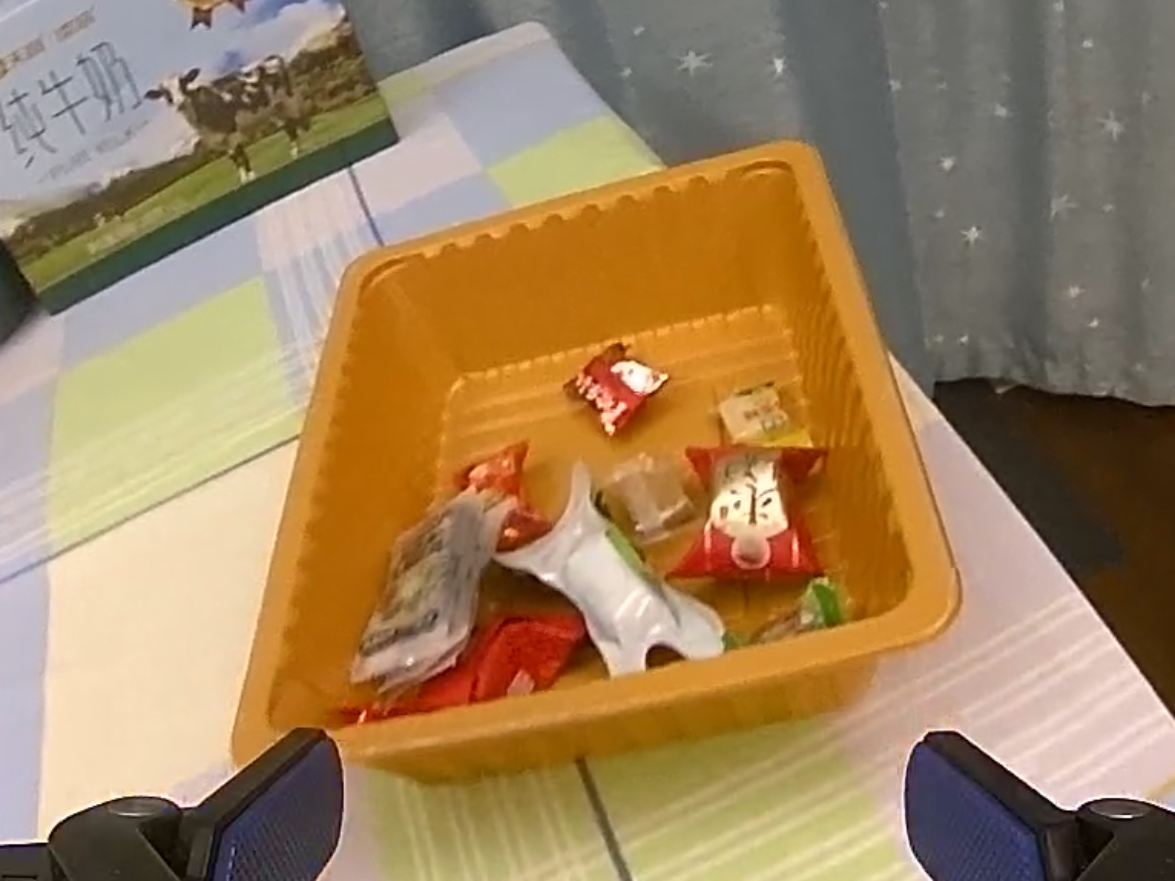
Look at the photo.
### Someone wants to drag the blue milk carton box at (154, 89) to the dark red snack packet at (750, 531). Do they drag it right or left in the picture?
right

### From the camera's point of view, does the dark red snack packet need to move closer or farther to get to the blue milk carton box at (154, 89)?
farther

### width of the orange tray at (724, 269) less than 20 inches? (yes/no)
yes

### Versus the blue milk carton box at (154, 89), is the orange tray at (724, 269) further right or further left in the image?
right

